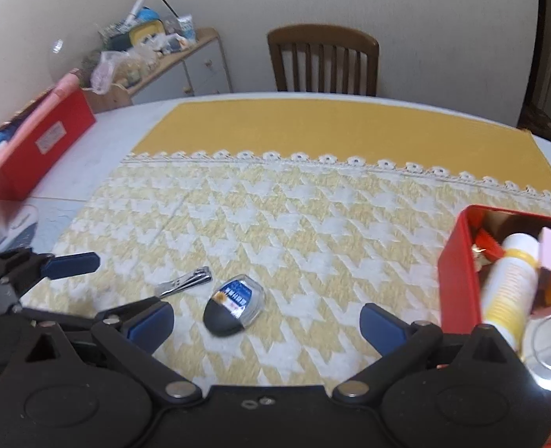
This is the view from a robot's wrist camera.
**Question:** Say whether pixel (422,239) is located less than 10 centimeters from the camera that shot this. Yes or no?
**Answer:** no

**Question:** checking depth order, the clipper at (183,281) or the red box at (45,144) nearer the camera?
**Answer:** It's the clipper.

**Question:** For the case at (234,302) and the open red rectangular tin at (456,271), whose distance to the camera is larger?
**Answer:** The case sits farther back.

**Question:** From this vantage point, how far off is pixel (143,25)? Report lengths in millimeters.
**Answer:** About 758 millimeters.

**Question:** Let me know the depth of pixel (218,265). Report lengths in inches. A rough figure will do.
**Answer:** The depth is 10 inches.

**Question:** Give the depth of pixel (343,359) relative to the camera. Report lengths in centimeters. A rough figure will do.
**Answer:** It's about 19 centimeters away.

